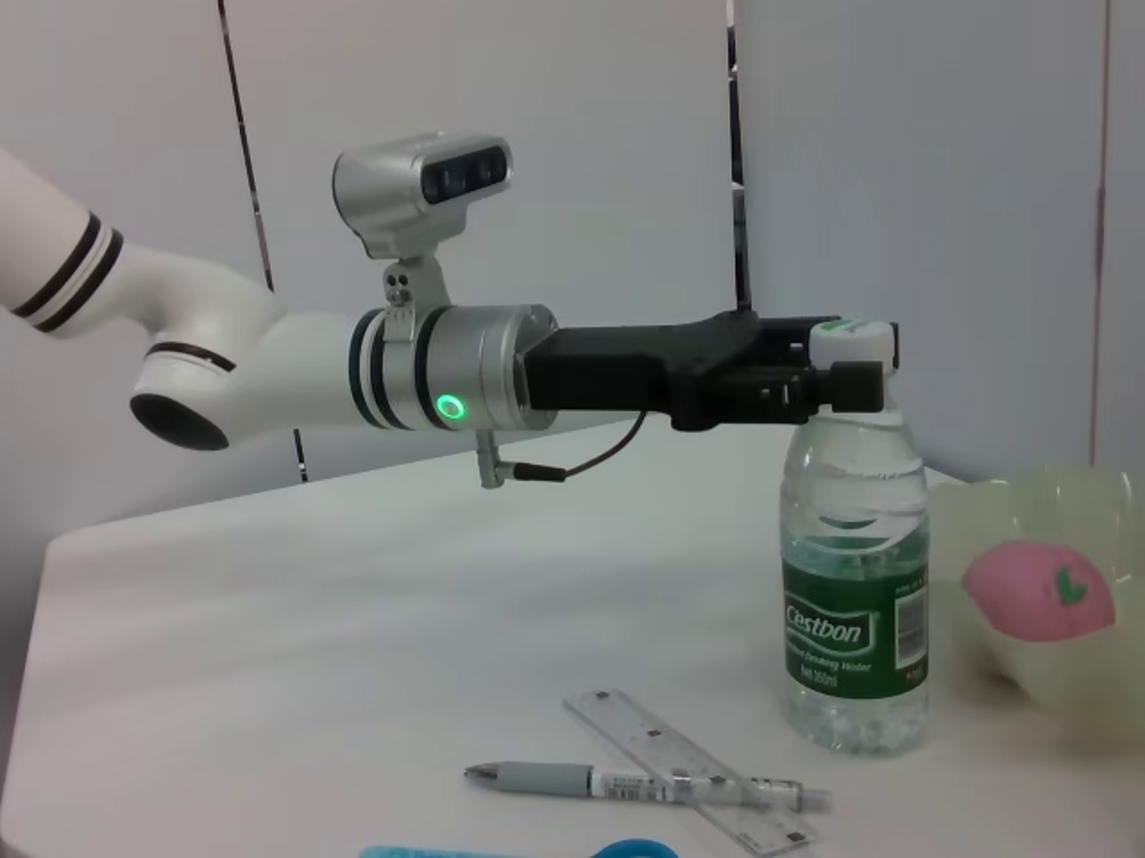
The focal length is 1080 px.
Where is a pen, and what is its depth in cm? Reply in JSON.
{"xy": [542, 778], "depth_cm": 44.7}
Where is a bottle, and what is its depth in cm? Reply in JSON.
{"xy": [852, 501], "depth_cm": 42.7}
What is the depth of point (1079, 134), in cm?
61.9
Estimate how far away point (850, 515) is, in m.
0.43
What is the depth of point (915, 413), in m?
0.82
